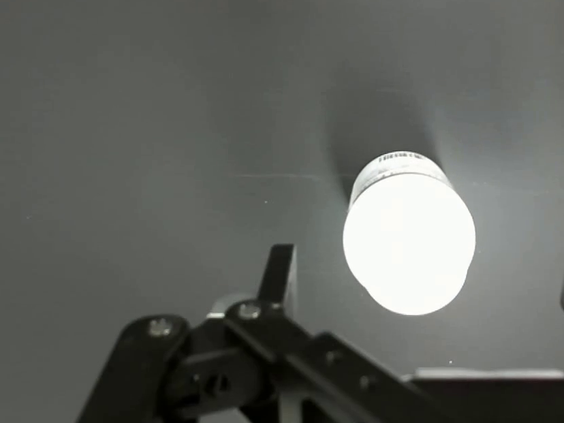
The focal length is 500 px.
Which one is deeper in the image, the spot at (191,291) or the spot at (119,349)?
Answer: spot at (191,291)
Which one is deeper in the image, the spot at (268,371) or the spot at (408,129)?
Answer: spot at (408,129)
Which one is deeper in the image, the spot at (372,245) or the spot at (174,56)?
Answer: spot at (174,56)
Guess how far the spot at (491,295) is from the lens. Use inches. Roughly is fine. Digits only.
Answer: 11
